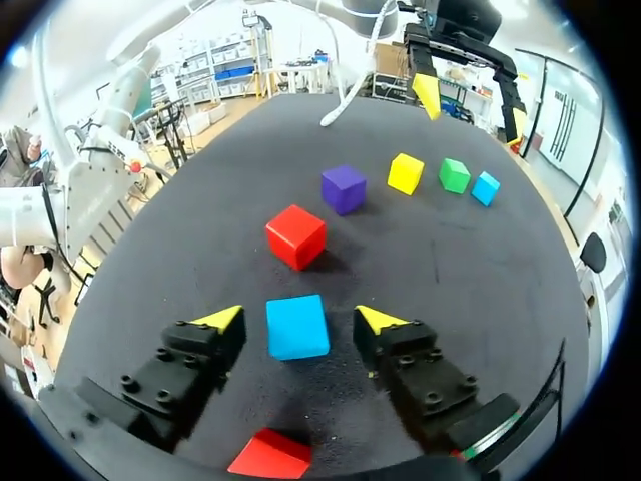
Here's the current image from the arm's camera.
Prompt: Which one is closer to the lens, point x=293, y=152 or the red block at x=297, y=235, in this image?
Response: the red block at x=297, y=235

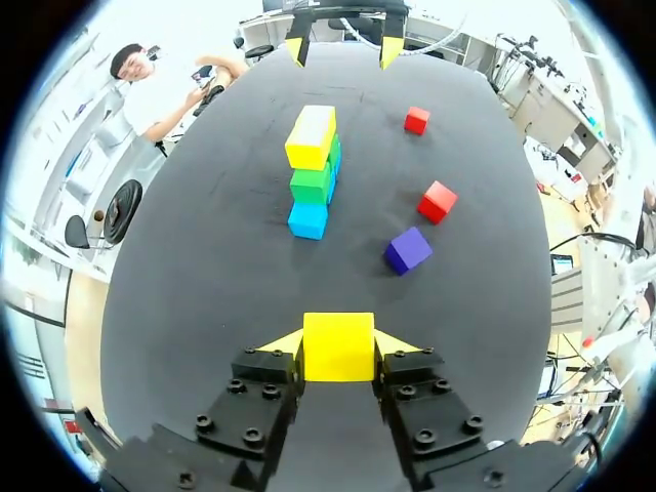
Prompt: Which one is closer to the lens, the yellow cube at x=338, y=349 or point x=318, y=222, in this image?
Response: the yellow cube at x=338, y=349

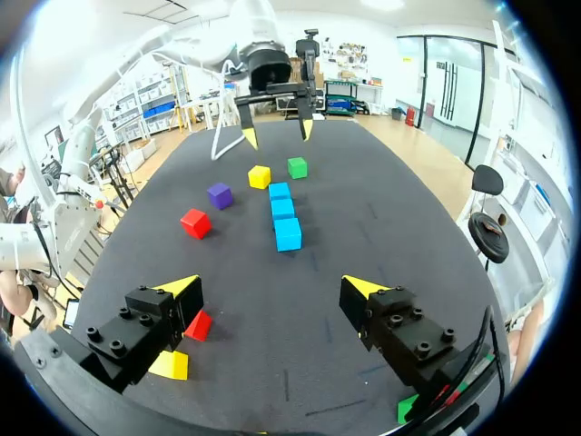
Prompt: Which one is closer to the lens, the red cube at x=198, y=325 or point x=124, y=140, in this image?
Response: the red cube at x=198, y=325

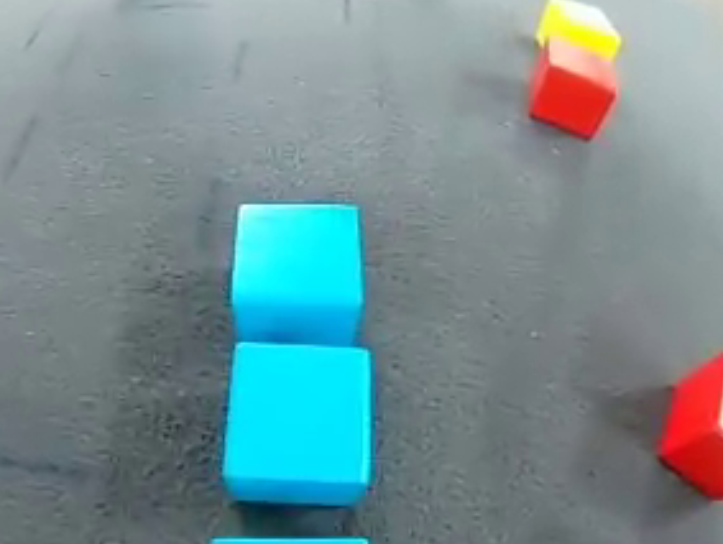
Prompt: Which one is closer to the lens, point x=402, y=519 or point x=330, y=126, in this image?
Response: point x=402, y=519

